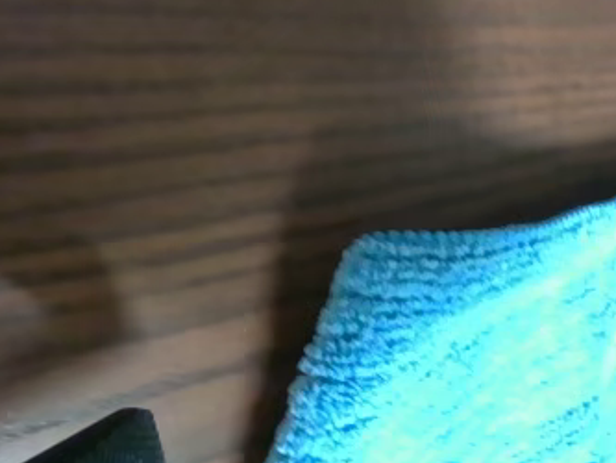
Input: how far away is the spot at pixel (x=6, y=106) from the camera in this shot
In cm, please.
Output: The camera is 10.9 cm from the spot at pixel (x=6, y=106).
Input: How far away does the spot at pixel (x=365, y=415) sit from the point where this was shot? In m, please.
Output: Somewhere near 0.137 m.
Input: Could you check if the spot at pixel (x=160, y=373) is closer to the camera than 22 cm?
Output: Yes.
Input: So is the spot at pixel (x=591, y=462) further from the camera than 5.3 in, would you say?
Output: Yes.
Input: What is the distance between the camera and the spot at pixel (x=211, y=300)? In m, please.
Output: 0.129 m from the camera.
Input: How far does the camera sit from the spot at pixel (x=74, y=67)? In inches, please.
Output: I'd estimate 4.5 in.
